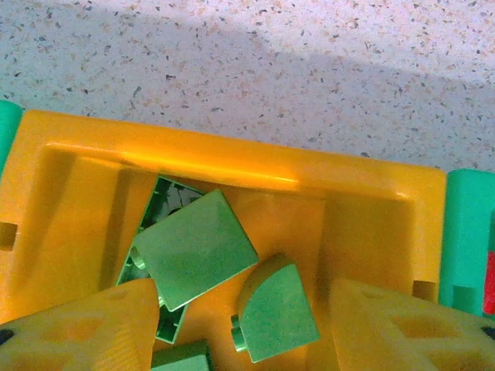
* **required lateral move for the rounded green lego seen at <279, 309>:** Right
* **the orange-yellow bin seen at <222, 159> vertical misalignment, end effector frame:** Up by 4cm
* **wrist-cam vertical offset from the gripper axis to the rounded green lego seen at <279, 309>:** Down by 3cm
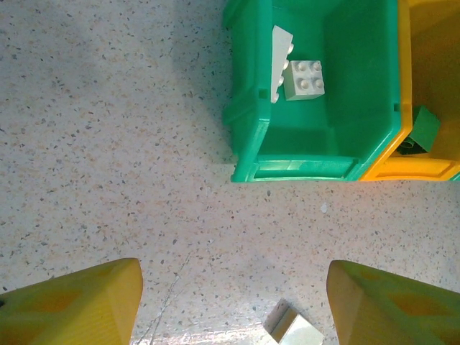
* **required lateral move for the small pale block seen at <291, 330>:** Right
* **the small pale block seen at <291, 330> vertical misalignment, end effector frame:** Down by 17cm
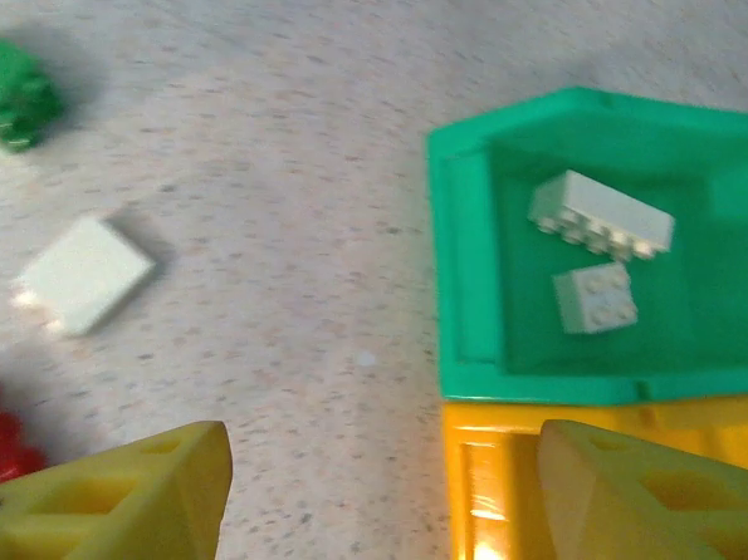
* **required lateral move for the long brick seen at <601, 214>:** Right
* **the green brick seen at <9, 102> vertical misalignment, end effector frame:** Up by 5cm
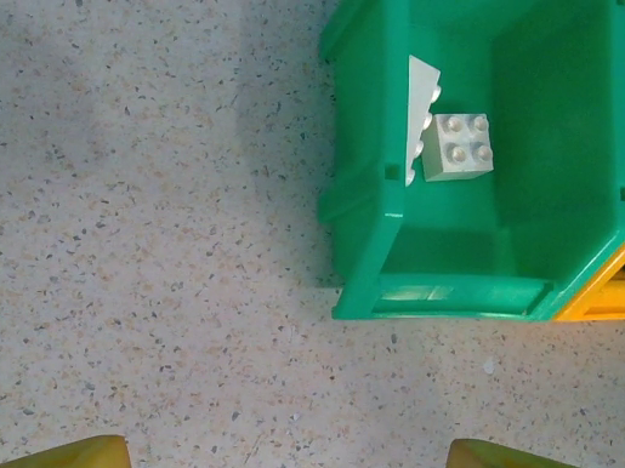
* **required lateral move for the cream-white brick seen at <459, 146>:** Right
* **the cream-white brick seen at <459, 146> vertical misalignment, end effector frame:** Up by 3cm
